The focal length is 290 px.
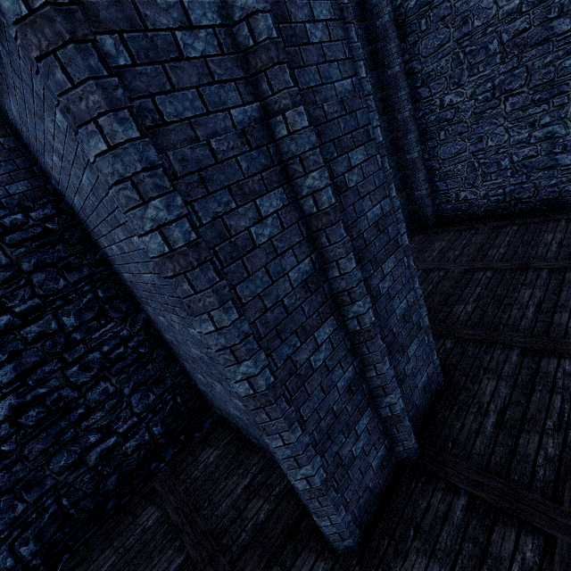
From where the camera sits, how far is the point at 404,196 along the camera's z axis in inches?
474

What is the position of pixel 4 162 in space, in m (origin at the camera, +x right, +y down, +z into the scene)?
(-5.18, -2.26, 5.27)

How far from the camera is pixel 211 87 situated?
2248 millimetres

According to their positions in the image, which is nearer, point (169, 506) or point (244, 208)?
point (244, 208)

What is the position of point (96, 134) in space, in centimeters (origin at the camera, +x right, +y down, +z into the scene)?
(-122, -98, 185)

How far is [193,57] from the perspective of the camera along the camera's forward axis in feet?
7.04

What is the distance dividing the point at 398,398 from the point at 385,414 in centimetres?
29

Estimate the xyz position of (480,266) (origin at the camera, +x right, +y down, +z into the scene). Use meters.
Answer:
(5.54, -0.54, 8.11)

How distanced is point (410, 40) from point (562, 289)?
363 inches

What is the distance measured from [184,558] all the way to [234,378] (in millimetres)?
3990

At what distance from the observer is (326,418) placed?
3.25 m

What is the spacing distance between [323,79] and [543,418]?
5470mm

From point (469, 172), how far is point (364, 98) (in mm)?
9321

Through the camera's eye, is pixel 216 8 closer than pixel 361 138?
Yes

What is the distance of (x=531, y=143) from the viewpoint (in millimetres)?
9000

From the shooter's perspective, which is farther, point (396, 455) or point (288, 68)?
point (396, 455)

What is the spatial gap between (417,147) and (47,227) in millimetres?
11908

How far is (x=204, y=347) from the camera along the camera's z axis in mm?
4320

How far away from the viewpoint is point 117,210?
357 cm

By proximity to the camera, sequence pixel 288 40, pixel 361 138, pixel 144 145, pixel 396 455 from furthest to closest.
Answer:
1. pixel 396 455
2. pixel 361 138
3. pixel 288 40
4. pixel 144 145

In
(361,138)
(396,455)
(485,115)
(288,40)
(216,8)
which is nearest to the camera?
(216,8)

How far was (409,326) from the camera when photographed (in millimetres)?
4438

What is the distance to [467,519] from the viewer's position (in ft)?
11.6
